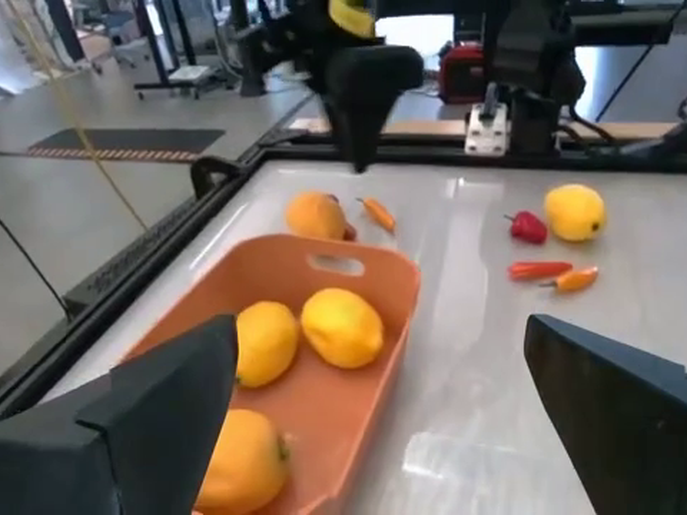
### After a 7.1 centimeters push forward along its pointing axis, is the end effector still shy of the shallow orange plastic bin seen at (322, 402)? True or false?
True.

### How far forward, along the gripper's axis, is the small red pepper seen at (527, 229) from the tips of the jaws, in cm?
Roughly 33.5 centimeters ahead of the tips.

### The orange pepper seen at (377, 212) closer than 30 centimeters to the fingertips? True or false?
False.

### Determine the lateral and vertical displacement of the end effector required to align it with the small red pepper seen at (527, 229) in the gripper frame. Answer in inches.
To center the small red pepper seen at (527, 229) on the tool axis, the gripper moves 6.5 inches right and 2.7 inches down.

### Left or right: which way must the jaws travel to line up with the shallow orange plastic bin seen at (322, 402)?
Left for the shallow orange plastic bin seen at (322, 402).

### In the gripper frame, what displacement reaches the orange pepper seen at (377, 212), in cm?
The fingertips will meet the orange pepper seen at (377, 212) after a gripper-frame move of 2.4 centimeters right, 6.8 centimeters down and 40.0 centimeters forward.

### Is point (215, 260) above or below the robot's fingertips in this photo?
Point (215, 260) appears above the robot's fingertips in the photo.

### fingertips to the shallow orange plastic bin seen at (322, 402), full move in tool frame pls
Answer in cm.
The fingertips will meet the shallow orange plastic bin seen at (322, 402) after a gripper-frame move of 2.6 centimeters left, 14.6 centimeters down and 17.2 centimeters forward.

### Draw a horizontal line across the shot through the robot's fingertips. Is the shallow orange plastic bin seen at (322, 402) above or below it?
In the shot, the shallow orange plastic bin seen at (322, 402) is below the robot's fingertips.

